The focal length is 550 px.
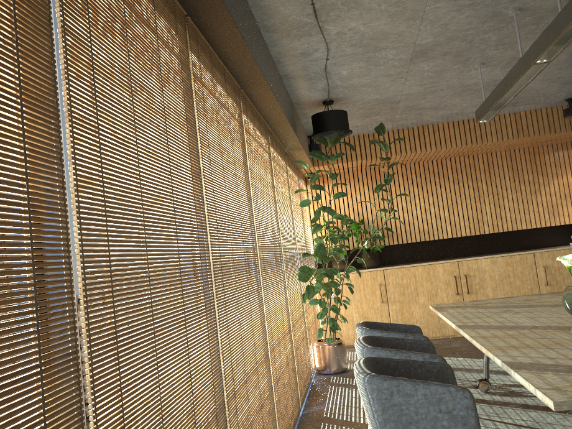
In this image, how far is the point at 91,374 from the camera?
159cm

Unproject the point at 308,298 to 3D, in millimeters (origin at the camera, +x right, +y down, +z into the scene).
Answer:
(286, 1054, 6970)

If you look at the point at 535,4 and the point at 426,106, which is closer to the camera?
the point at 535,4

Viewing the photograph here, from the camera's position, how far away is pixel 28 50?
1.46m

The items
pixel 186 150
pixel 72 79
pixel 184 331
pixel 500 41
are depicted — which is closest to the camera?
pixel 72 79

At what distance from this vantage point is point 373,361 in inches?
142

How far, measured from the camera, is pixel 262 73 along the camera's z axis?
4.29 m

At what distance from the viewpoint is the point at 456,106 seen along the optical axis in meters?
7.92

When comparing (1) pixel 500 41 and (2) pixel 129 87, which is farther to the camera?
(1) pixel 500 41

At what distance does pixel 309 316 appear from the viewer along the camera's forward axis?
7.90 m

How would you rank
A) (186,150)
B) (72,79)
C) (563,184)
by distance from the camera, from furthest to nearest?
(563,184), (186,150), (72,79)

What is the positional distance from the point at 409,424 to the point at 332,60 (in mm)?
3561

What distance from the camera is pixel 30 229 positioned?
4.51 ft

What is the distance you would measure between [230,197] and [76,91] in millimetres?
2023

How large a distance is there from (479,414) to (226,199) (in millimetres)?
3282

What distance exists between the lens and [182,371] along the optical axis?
2375 mm

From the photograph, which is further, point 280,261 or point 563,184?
point 563,184

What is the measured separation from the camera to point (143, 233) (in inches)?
82.9

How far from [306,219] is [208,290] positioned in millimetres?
6447

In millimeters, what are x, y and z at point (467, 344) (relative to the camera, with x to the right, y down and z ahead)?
(2783, 1983, 8486)

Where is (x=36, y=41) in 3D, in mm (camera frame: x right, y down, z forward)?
(-694, -479, 1521)

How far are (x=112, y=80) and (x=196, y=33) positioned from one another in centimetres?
148

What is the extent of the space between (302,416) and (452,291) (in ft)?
14.7
